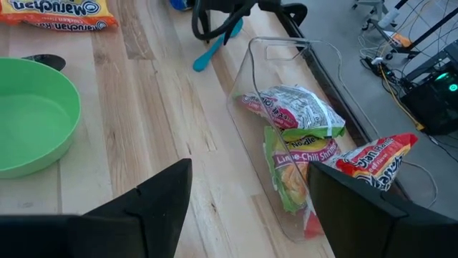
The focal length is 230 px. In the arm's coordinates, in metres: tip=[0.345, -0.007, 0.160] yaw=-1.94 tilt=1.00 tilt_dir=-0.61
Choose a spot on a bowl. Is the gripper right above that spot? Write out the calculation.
Bowl: at (40, 106)
Spot straight below the gripper: (181, 236)
Gap right in the image ≈ -0.174 m
Gap up in the image ≈ 0.119 m
Image right, in the arm's axes = (cos(yaw), sin(yaw)) = (cos(-1.94), sin(-1.94)) = (-0.361, -0.933)
Image up, in the arm's axes = (-sin(yaw), cos(yaw)) = (0.933, -0.361)
Move = gap right · image right + gap up · image up = -0.174 · (-0.361, -0.933) + 0.119 · (0.933, -0.361) = (0.174, 0.119) m
Target = tip + move = (0.345, -0.007) + (0.174, 0.119) = (0.519, 0.112) m
Length of the move = √(0.174² + 0.119²) = 0.211 m
Lined up (within 0.02 m)? 0.211 ≥ 0.02, so no
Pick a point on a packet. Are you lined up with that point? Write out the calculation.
Packet: at (69, 15)
Spot straight below the gripper: (181, 236)
Gap right in the image ≈ -0.190 m
Gap up in the image ≈ 0.257 m
Image right, in the arm's axes = (cos(yaw), sin(yaw)) = (cos(-1.94), sin(-1.94)) = (-0.361, -0.933)
Image up, in the arm's axes = (-sin(yaw), cos(yaw)) = (0.933, -0.361)
Move = gap right · image right + gap up · image up = -0.190 · (-0.361, -0.933) + 0.257 · (0.933, -0.361) = (0.308, 0.084) m
Target = tip + move = (0.345, -0.007) + (0.308, 0.084) = (0.653, 0.077) m
Length of the move = √(0.308² + 0.084²) = 0.319 m
Lined up (within 0.02 m)? 0.319 ≥ 0.02, so no
